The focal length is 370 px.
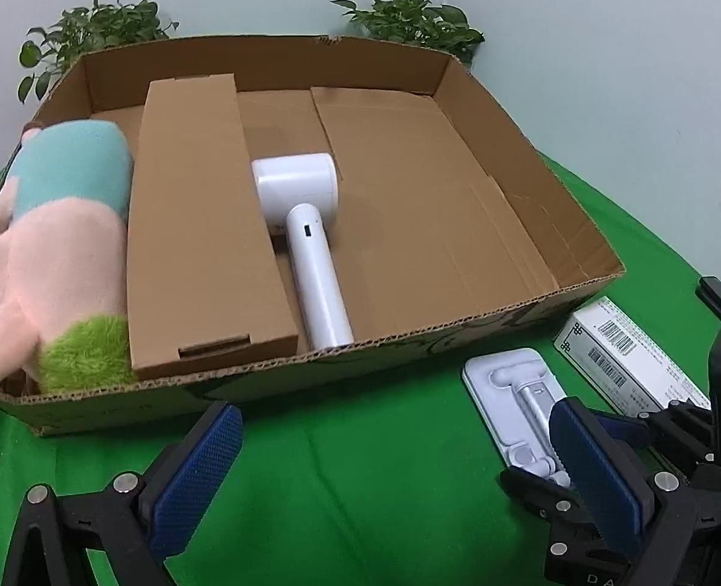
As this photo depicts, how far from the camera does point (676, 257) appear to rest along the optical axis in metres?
0.491

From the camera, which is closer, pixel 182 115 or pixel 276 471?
pixel 276 471

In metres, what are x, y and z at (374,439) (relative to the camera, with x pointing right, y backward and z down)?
(0.007, -0.200, 0.083)

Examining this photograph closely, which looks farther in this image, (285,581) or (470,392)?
(470,392)

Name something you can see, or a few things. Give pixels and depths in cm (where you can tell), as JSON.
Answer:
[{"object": "plush toy", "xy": [61, 248]}, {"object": "white hair dryer", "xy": [304, 235], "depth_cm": 23.4}, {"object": "shallow cardboard tray", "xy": [455, 320]}, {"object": "long cardboard box", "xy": [201, 224], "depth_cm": 18.9}]

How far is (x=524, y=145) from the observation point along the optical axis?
0.328 metres

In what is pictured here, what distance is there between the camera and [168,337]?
15.1 centimetres

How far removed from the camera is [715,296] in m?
0.380

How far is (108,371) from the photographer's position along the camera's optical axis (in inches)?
5.39

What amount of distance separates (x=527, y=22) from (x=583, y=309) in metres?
0.883

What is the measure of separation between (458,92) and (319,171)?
0.903 ft

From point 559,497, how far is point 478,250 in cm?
22.6

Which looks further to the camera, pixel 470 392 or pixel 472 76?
pixel 472 76

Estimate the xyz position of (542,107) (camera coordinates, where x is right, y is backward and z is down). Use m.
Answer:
(0.436, -0.750, -0.460)

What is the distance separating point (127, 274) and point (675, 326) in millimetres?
532

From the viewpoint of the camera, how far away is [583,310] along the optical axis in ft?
0.826

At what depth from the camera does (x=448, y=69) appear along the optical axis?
16.33 inches

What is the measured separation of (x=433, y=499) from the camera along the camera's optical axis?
177 millimetres
